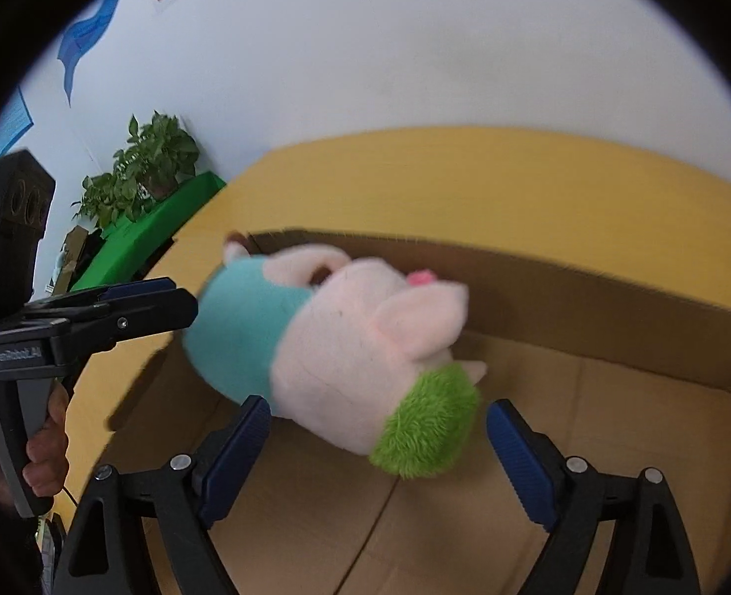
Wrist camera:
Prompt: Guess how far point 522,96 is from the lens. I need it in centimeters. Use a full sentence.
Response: Point 522,96 lies at roughly 42.4 centimeters from the camera.

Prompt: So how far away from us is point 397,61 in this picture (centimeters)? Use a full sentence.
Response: Relative to the camera, point 397,61 sits at a depth of 47.4 centimeters.

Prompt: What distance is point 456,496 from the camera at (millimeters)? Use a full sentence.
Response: Point 456,496 sits 139 millimeters from the camera.

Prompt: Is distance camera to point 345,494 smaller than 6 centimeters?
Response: No.

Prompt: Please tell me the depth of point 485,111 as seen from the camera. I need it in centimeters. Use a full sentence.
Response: From where the picture was taken, point 485,111 is about 48.5 centimeters away.

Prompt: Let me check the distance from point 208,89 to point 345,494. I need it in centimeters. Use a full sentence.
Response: The distance of point 208,89 from point 345,494 is about 102.0 centimeters.

